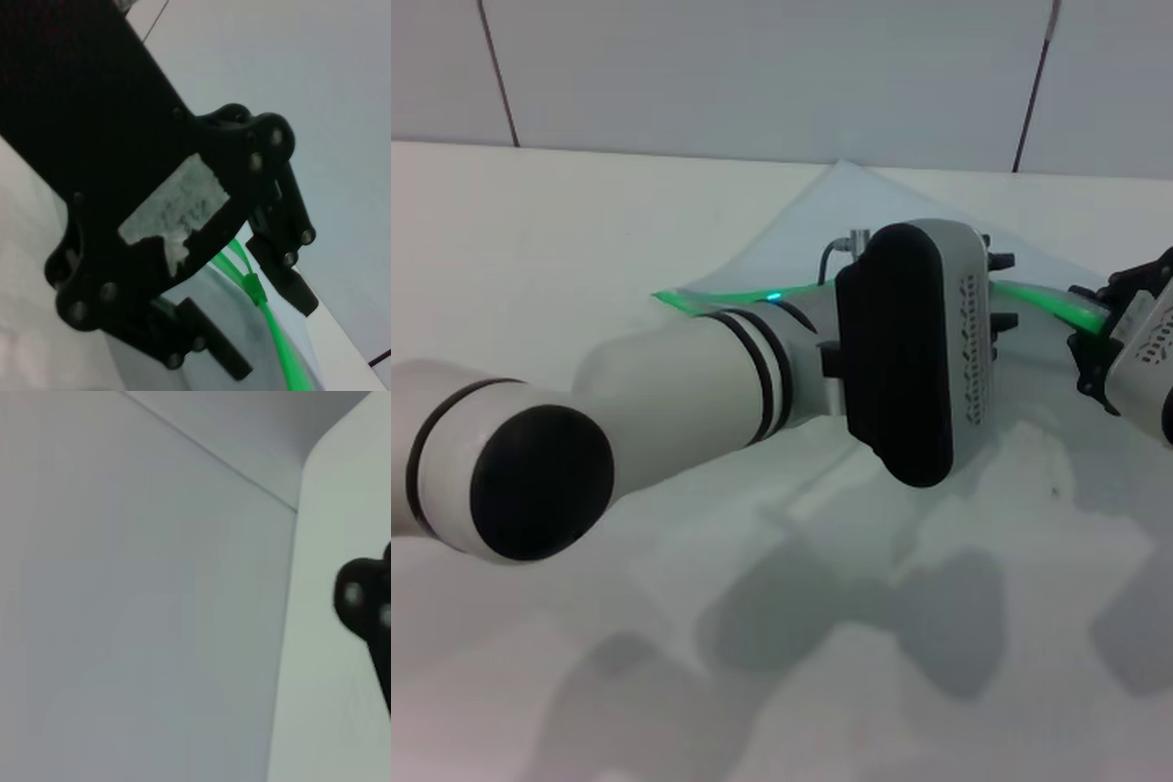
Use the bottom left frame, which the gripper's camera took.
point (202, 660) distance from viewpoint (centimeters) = 50.5
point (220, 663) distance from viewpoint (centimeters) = 51.2
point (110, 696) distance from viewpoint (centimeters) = 45.3
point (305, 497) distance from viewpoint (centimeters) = 62.5
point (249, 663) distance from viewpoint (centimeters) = 52.8
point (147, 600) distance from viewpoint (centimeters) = 49.8
